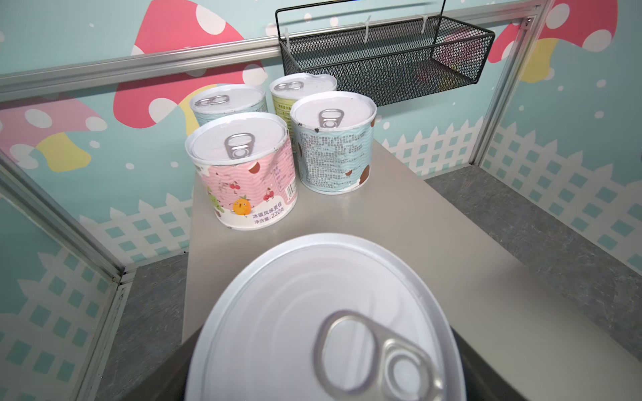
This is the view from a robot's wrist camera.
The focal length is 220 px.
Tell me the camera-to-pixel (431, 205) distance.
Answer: It's about 19 cm away.
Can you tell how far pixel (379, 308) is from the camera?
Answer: 7 cm.
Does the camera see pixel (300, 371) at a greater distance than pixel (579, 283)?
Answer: Nope.
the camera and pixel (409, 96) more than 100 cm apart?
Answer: Nope.
